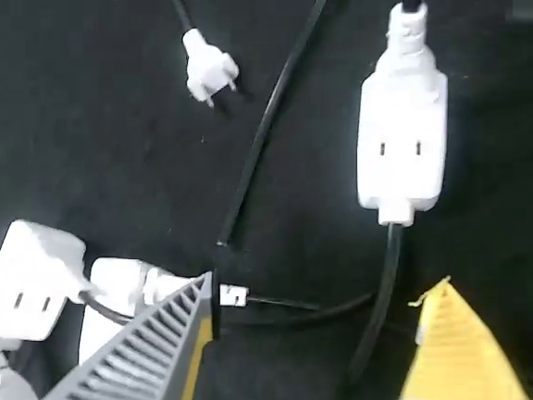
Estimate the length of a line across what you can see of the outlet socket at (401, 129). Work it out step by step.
True span: about 4.0 cm
Endpoints: (400, 199), (403, 87)
Span in pixels = sqrt((403 - 400)^2 + (199 - 87)^2) = 112 px
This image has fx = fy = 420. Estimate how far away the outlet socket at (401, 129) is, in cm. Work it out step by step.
Depth = focal length * true span / span in pixels = 420 * 4.0 / 112 = 15.0 cm
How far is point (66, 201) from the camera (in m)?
0.219
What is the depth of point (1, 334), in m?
0.181
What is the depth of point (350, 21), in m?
0.201
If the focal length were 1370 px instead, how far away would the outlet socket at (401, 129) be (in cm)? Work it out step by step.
Depth = focal length * true span / span in pixels = 1370 * 4.0 / 112 = 48.9 cm
